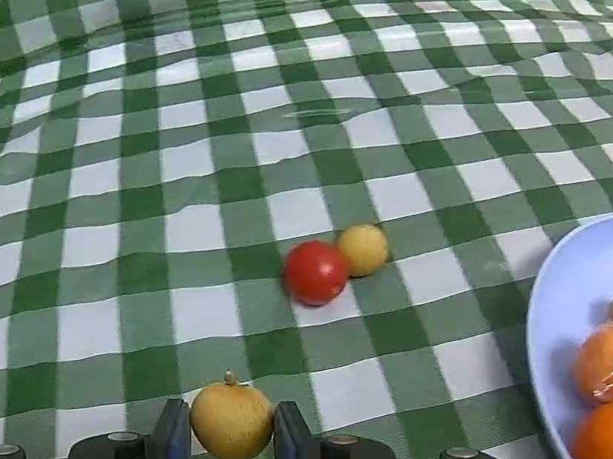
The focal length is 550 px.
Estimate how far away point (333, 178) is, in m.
0.335
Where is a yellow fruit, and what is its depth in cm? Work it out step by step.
Location: (231, 415)
Endpoints: (209, 453), (253, 388)
Size in pixels = sqrt((253 - 209)**2 + (453 - 388)**2) = 78 px
Real size ~ 2.2 cm
Depth = focal length * real size / size in pixels = 550 * 2.2 / 78 = 15.5 cm
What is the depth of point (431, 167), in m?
0.333
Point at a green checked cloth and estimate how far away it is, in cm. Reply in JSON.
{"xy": [202, 29], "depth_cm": 47.0}
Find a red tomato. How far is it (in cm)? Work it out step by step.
Location: (317, 269)
Endpoints: (296, 246), (334, 298)
Size in pixels = sqrt((334 - 296)**2 + (298 - 246)**2) = 64 px
Real size ~ 3.3 cm
Depth = focal length * real size / size in pixels = 550 * 3.3 / 64 = 28.4 cm
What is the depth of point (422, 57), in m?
0.413
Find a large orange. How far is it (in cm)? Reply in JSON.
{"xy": [612, 442], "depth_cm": 17.8}
